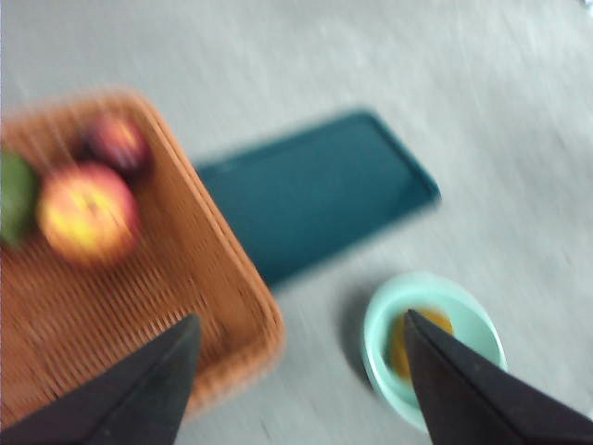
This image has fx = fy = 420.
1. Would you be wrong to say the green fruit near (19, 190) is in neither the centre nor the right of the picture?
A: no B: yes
A: no
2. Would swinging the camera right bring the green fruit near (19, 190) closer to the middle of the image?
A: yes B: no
B: no
